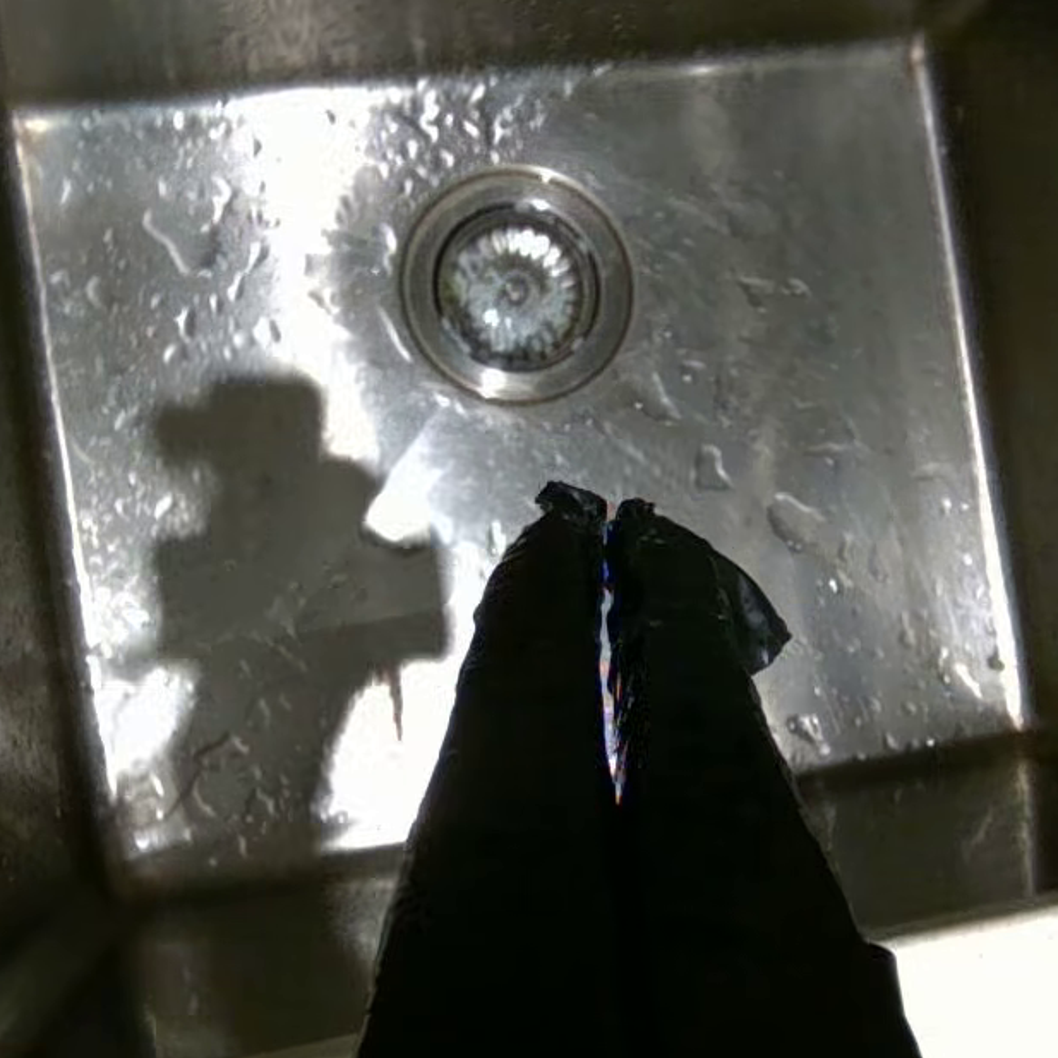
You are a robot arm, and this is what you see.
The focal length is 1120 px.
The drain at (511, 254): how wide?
about 11.2 centimeters
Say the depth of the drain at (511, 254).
about 54.8 centimeters
